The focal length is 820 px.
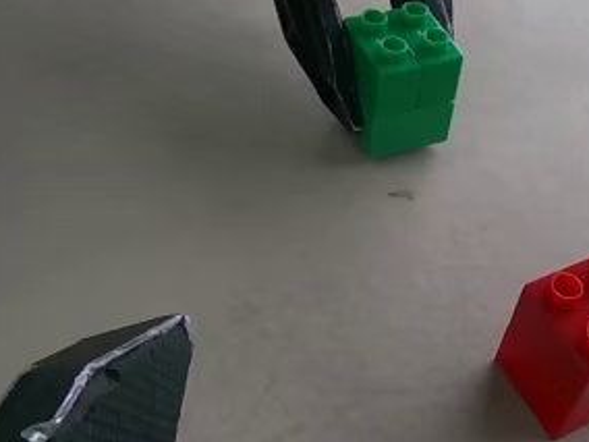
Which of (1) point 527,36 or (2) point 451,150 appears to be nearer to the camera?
(2) point 451,150

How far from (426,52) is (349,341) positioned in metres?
0.093

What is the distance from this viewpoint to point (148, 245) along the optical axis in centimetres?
25.4

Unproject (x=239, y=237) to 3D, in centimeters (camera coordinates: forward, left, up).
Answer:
(25.6, 1.6, -0.5)

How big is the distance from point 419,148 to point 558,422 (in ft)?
0.368

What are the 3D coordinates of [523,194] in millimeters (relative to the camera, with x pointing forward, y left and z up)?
(270, -77, 9)

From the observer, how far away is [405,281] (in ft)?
0.807

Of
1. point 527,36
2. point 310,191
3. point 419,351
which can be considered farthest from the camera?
point 527,36

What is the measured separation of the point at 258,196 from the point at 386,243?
0.045 m

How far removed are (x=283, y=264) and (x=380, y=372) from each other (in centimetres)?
4.7

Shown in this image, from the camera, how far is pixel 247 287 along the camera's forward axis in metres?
0.244

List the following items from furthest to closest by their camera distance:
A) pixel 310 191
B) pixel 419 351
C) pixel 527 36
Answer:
pixel 527 36 > pixel 310 191 > pixel 419 351

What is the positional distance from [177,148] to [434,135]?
8.6 centimetres

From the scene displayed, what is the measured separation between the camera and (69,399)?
77mm

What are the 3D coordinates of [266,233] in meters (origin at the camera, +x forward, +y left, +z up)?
(0.258, 0.008, -0.004)

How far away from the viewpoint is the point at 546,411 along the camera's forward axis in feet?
0.691

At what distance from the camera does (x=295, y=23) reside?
0.885ft

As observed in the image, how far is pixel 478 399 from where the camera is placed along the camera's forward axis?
22.0 cm

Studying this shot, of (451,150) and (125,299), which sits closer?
(125,299)

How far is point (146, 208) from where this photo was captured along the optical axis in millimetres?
263

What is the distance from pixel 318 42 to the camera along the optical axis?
267 millimetres

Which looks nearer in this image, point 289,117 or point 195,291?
point 195,291

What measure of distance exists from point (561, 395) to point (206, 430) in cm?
9.2
